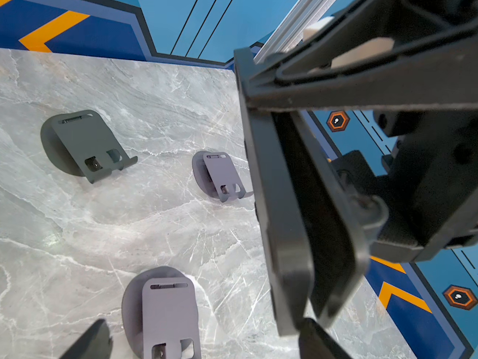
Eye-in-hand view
[request] how far forward along the gripper's pointing direction is the grey stand located at (158,303) relative to the finger tips
Round it. Write numbers in words.
[reply] Ten centimetres.
[request] How far left or right of the fingertips is the grey stand located at (158,303)? Round it. Write numbers in words.
[reply] Left by four centimetres.
